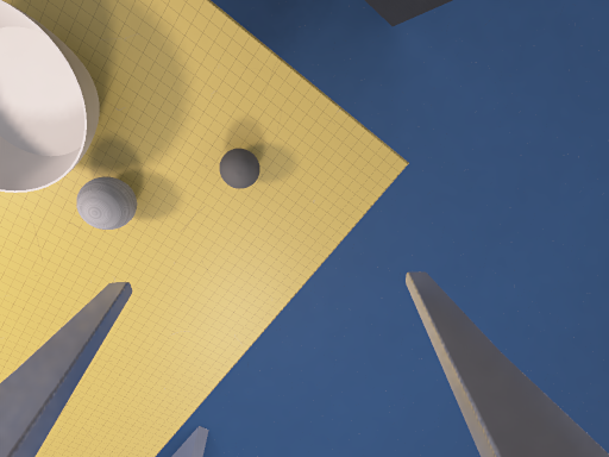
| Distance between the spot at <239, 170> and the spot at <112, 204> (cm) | 13.3cm |
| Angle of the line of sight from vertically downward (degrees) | 24° |
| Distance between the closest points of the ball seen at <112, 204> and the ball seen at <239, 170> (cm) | 9.7cm |
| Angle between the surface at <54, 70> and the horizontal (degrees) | 0° |
